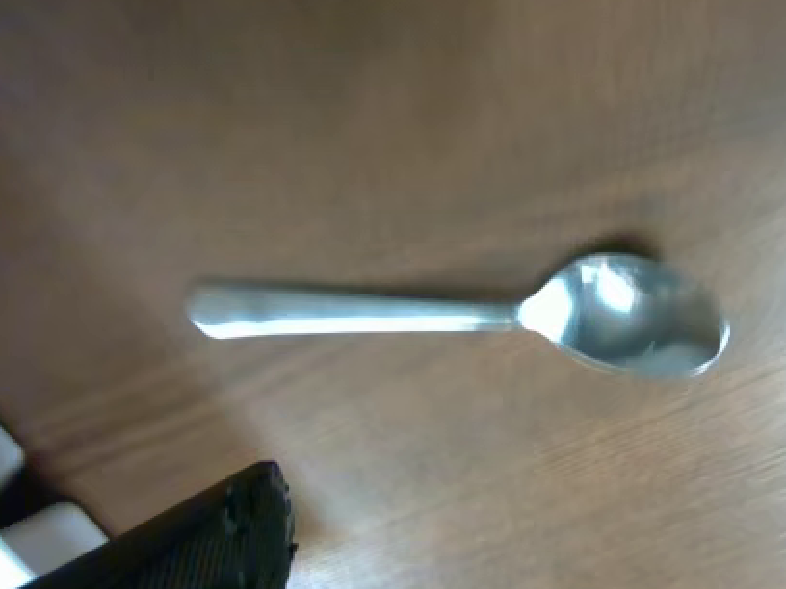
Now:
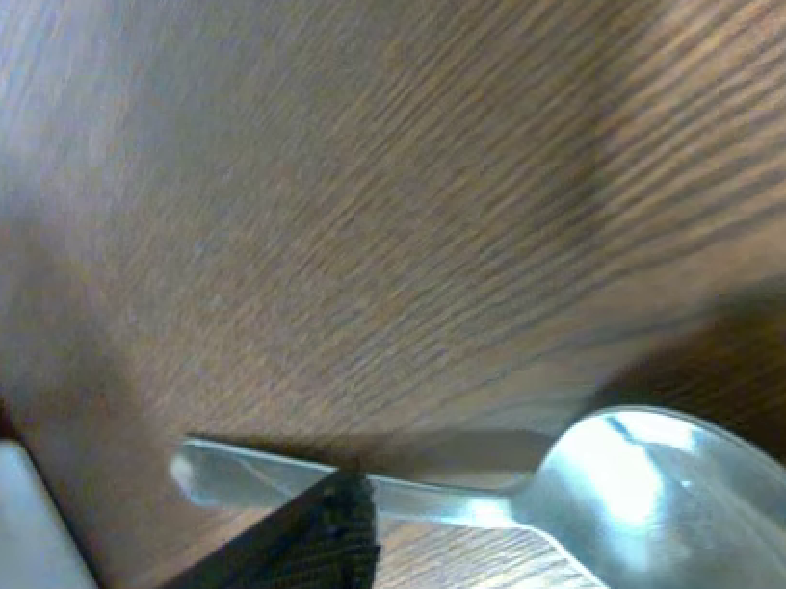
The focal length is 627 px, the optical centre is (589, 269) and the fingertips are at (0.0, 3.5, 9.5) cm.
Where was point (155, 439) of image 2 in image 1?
[130, 291]
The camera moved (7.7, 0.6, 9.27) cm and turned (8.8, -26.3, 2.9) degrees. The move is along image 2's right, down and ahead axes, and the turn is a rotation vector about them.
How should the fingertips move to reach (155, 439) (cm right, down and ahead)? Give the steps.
Same point in image 1: (130, 291)
Lens distortion: small
Corrected for the turn = (130, 291) rotated by (-8.8, 26.3, -2.9) degrees = (479, 390)
Disparity in x = 479 - 155 = 324 px
Pixels from centre = 479 - 589 = -110 px
Depth = (focal length × move right - pixels from centre × move ahead) / disparity = (627 × 7.7 - (-110) × 9.27) / 324 = (4827.9 - (-1019.7)) / 324 = 5847.6 / 324 = 18.0 cm
Right of the camera ≈ -12.6 cm
Down from the camera ≈ 5.0 cm
Offset = (right, down, depth) - fingertips = (-12.6, 5.0, 18.0) - (0.0, 3.5, 9.5) = (-12.6, 1.5, 8.5) cm
If I closed now, would that point be between the fingertips? no
